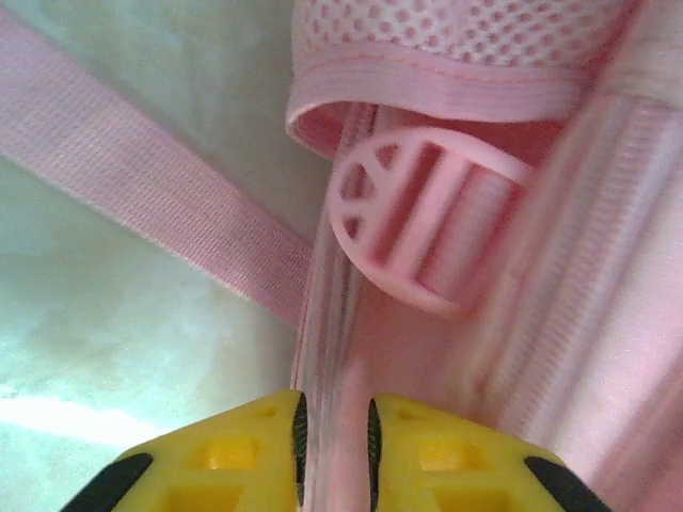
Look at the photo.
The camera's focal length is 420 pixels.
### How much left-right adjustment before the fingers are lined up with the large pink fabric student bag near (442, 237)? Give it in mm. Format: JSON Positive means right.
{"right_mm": 19}

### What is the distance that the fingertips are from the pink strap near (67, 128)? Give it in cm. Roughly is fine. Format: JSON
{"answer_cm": 9}

